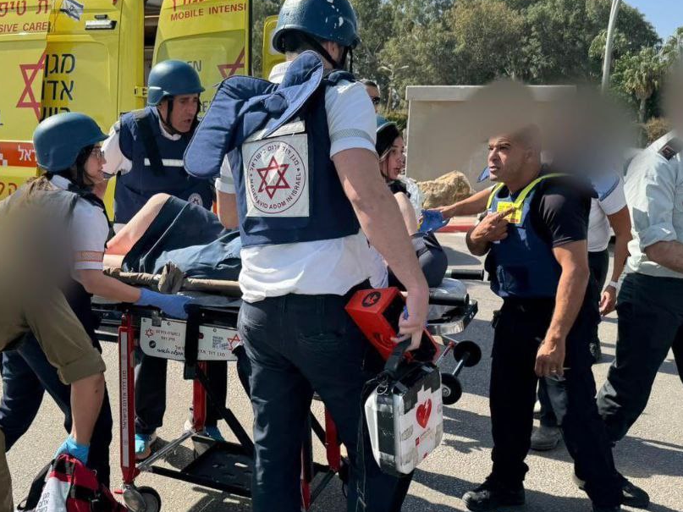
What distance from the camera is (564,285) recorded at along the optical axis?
3103 millimetres

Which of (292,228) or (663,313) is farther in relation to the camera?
(663,313)

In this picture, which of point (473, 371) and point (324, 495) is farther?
point (473, 371)

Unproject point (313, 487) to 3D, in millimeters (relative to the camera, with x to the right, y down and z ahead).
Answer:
(-132, 1068, 3504)

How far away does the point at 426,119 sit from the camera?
14516mm

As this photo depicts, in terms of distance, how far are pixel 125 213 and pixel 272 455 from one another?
2.21 metres

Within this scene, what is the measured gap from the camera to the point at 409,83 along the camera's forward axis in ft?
90.8

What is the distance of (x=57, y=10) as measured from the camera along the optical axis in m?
6.47

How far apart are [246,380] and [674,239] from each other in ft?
5.93

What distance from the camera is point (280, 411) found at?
2545 mm

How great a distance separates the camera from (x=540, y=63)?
3640 mm

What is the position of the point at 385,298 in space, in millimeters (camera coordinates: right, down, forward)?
(134, 130, 2344)

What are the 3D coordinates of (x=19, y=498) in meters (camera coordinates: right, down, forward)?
(-1.55, 1.16, 3.56)

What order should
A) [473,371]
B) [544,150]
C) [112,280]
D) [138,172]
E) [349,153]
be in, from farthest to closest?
[473,371], [138,172], [544,150], [112,280], [349,153]

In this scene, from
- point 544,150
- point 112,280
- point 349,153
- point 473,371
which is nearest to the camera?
point 349,153

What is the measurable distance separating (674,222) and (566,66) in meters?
0.79

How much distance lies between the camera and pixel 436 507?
361 cm

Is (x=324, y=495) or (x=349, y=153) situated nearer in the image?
(x=349, y=153)

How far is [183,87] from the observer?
4.08 m

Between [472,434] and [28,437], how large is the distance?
2.56 m

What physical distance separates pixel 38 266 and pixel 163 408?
177 centimetres

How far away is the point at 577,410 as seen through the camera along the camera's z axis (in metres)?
3.26

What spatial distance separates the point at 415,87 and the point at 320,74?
12677 millimetres
